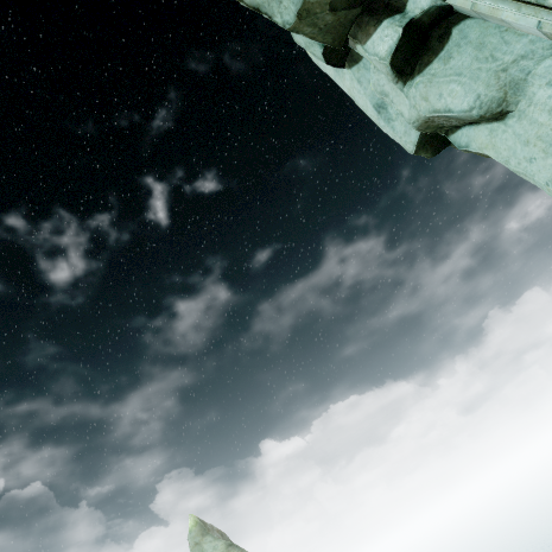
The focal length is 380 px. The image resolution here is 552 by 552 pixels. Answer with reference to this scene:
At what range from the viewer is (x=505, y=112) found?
19.5 feet

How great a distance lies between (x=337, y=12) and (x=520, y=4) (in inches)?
108

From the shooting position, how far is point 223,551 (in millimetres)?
37876

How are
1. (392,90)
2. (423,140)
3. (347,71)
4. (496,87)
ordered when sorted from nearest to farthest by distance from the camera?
(496,87), (392,90), (423,140), (347,71)

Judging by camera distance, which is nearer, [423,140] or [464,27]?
[464,27]

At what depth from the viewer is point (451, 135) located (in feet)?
24.0

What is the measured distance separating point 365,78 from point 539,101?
3.73 metres

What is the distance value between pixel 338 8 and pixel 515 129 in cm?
331

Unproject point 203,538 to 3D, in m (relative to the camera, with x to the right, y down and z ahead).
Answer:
(-8.25, 29.46, 39.80)

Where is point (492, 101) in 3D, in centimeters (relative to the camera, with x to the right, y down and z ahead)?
(306, -246, 588)

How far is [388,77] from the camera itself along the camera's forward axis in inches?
270

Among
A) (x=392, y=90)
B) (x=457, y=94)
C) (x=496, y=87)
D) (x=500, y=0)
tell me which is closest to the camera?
(x=500, y=0)

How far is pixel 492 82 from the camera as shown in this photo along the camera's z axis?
578 centimetres

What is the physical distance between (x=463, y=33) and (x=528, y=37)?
0.90 m

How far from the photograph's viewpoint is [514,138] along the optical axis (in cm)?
600

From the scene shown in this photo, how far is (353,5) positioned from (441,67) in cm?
172

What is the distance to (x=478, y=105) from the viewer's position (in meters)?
5.99

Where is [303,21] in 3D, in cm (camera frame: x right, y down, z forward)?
(40, -414, 665)

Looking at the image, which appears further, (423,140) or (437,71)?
(423,140)

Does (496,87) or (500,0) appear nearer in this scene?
(500,0)

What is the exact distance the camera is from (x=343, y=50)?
8.32 meters

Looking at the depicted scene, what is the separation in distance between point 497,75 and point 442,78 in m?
0.81

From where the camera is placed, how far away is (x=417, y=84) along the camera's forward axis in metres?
6.63
